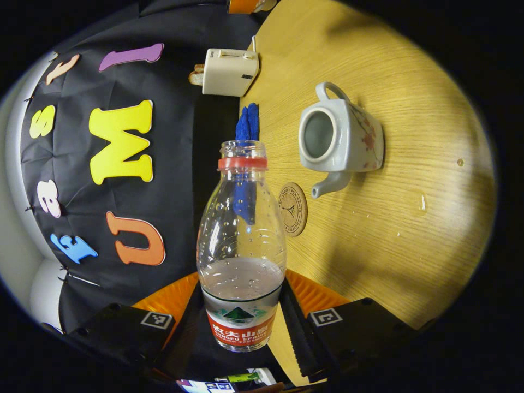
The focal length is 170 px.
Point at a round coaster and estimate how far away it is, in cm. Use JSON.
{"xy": [291, 198], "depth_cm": 28.7}
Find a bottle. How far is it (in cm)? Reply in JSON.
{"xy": [240, 232], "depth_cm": 9.2}
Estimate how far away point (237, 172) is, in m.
0.096
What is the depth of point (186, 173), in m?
0.599
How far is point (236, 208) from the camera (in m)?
0.093
